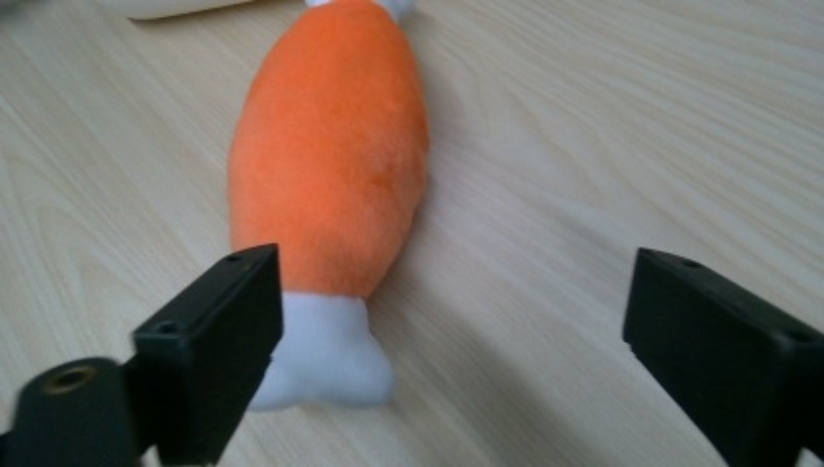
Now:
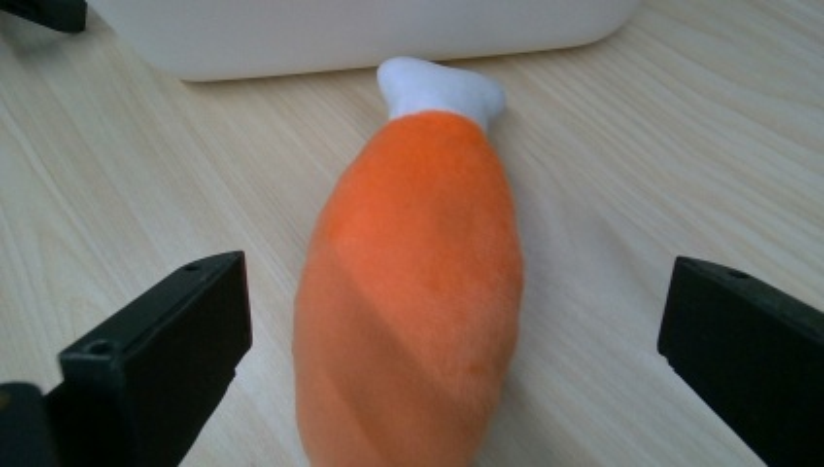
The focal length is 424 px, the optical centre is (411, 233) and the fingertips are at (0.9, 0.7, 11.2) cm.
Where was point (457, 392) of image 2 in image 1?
[360, 197]
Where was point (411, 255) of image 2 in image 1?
[316, 92]
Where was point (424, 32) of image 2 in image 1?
out of view
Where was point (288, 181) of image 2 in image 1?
[233, 94]
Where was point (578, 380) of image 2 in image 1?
[490, 220]
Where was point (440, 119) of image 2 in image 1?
[347, 0]
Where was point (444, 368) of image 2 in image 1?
[346, 176]
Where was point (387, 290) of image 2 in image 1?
[297, 119]
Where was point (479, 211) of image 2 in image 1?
[377, 59]
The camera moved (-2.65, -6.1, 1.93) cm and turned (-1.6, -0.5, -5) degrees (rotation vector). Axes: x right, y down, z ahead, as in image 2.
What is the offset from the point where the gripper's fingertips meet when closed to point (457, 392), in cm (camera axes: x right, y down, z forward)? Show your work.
Same point in image 1: (360, 197)
Lens distortion: small
Without the rotation = (360, 197) rotated by (1.6, 0.5, 5) degrees = (367, 181)
Parallax in y = 181 - 392 = -211 px
Pixels from centre = 181 - 233 = -52 px
Depth = (focal length × move down - pixels from centre × move ahead) / parallax = (424 × (-6.1) - (-52) × 1.93) / (-211) = (-2586.4 - (-100.36)) / (-211) = -2486.04 / (-211) = 11.8 cm
Right of the camera = (x - centre x) × depth / focal length = (457 - 411) × 11.8 / 424 = 1.3 cm
Down from the camera = (y - centre y) × depth / focal length = (392 - 233) × 11.8 / 424 = 4.4 cm
Offset = (right, down, depth) - fingertips = (1.3, 4.4, 11.8) - (0.9, 0.7, 11.2) = (0.4, 3.7, 0.6) cm
Would the fingertips close on that exact spot? no
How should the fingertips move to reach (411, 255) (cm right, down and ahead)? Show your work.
Same point in image 1: (316, 92)
Lens distortion: small
Without the rotation = (316, 92) rotated by (1.6, 0.5, 5) degrees = (332, 71)
Parallax in y = 71 - 255 = -184 px
Pixels from centre = 71 - 233 = -162 px
Depth = (focal length × move down - pixels from centre × move ahead) / parallax = (424 × (-6.1) - (-162) × 1.93) / (-184) = (-2586.4 - (-312.66)) / (-184) = -2273.74 / (-184) = 12.4 cm
Right of the camera = (x - centre x) × depth / focal length = (411 - 411) × 12.4 / 424 = 0.0 cm
Down from the camera = (y - centre y) × depth / focal length = (255 - 233) × 12.4 / 424 = 0.6 cm
Offset = (right, down, depth) - fingertips = (0.0, 0.6, 12.4) - (0.9, 0.7, 11.2) = (-0.9, -0.1, 1.2) cm
Would the fingertips close on that exact spot? maybe
